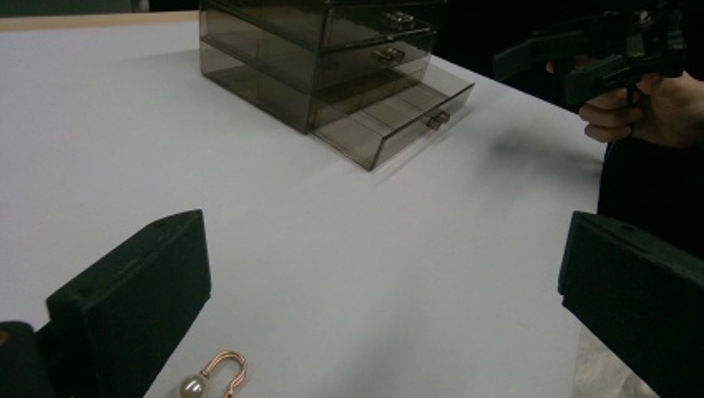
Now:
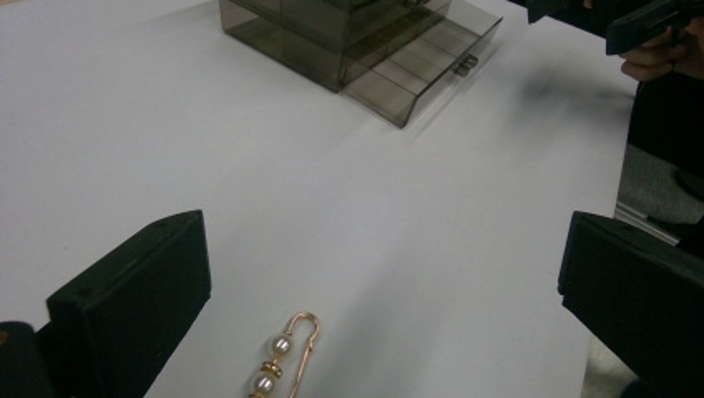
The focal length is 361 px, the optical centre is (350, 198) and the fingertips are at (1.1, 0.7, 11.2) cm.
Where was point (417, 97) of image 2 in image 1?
[384, 139]
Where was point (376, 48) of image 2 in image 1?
[350, 97]
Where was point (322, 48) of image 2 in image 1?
[294, 90]
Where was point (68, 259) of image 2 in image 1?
out of view
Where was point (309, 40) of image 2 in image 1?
[282, 82]
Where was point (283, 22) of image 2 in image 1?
[257, 64]
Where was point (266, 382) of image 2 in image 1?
out of view
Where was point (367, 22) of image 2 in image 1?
[341, 70]
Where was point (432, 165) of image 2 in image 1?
[398, 207]
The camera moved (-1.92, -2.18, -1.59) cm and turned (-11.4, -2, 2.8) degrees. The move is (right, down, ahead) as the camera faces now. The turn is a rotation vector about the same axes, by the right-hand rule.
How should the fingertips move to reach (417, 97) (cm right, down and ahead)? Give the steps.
Match in image 1: (384, 139)
Lens distortion: small
With the camera's turn undone = (384, 139) rotated by (11.4, 2, -2.8) degrees = (394, 59)
Parallax in y = 59 − 97 = -38 px
Pixels from centre = 59 − 198 = -139 px
Depth = (focal length × move down − pixels from centre × move ahead) ÷ parallax = (361 × (-2.18) − (-139) × (-1.59)) ÷ (-38) = (-786.98 − 221.01) ÷ (-38) = -1007.99 ÷ (-38) = 26.5 cm
Right of the camera = (x − centre x) × depth ÷ focal length = (417 − 350) × 26.5 ÷ 361 = 4.9 cm
Down from the camera = (y − centre y) × depth ÷ focal length = (97 − 198) × 26.5 ÷ 361 = -7.4 cm
From the fingertips = (right, down, depth) − fingertips = (4.9, -7.4, 26.5) − (1.1, 0.7, 11.2) = (3.8, -8.1, 15.3) cm
Between the fingers? no
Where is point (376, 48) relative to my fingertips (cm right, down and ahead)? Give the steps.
Match in image 1: (350, 97)
Lens distortion: small
With the camera's turn undone = (350, 97) rotated by (11.4, 2, -2.8) degrees = (356, 14)
Parallax in y = 14 − 48 = -34 px
Pixels from centre = 14 − 198 = -184 px
Depth = (focal length × move down − pixels from centre × move ahead) ÷ parallax = (361 × (-2.18) − (-184) × (-1.59)) ÷ (-34) = (-786.98 − 292.56) ÷ (-34) = -1079.54 ÷ (-34) = 31.8 cm
Right of the camera = (x − centre x) × depth ÷ focal length = (376 − 350) × 31.8 ÷ 361 = 2.3 cm
Down from the camera = (y − centre y) × depth ÷ focal length = (48 − 198) × 31.8 ÷ 361 = -13.2 cm
From the fingertips = (right, down, depth) − fingertips = (2.3, -13.2, 31.8) − (1.1, 0.7, 11.2) = (1.2, -13.9, 20.6) cm
Between the fingers? no
